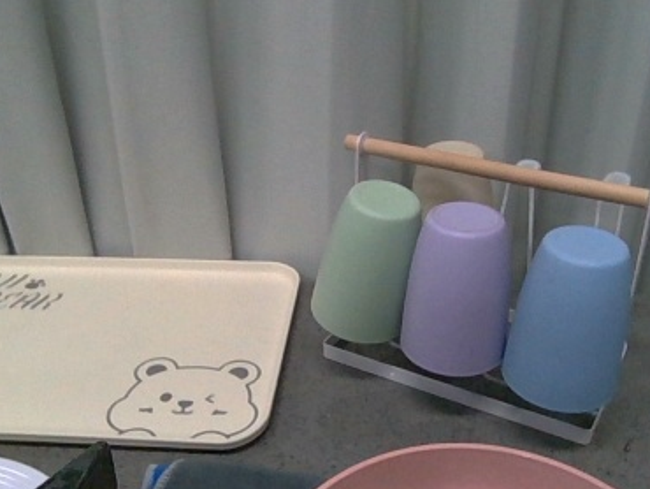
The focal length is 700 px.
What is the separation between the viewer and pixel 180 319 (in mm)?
658

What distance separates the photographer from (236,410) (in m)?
0.539

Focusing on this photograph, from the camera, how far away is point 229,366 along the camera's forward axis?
59.2 cm

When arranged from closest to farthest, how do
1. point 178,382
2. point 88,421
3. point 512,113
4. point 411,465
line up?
point 411,465, point 88,421, point 178,382, point 512,113

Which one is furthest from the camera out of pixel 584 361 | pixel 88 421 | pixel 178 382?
pixel 178 382

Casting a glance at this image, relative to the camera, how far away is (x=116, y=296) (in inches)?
27.41

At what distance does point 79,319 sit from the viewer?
0.660 metres

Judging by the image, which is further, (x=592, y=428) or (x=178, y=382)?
(x=178, y=382)

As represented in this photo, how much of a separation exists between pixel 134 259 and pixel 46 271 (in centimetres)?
9.6

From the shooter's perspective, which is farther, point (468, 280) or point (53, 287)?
point (53, 287)

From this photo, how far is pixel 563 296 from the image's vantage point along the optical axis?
1.406ft

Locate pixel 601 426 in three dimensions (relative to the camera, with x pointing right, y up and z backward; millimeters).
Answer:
(211, -139, -520)

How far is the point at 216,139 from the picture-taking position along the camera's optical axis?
676mm

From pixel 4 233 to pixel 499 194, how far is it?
0.518m

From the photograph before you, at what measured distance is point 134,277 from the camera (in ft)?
2.405

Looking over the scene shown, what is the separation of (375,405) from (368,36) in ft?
1.024

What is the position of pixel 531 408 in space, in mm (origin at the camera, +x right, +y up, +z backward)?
(155, -124, -516)

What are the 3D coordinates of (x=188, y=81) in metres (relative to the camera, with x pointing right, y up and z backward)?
(-0.120, 0.143, -0.635)

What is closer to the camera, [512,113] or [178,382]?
[178,382]

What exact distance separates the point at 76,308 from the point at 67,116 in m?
0.185

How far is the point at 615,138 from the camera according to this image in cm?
65.0

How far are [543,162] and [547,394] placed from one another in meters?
0.316

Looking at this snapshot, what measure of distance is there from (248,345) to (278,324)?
42mm
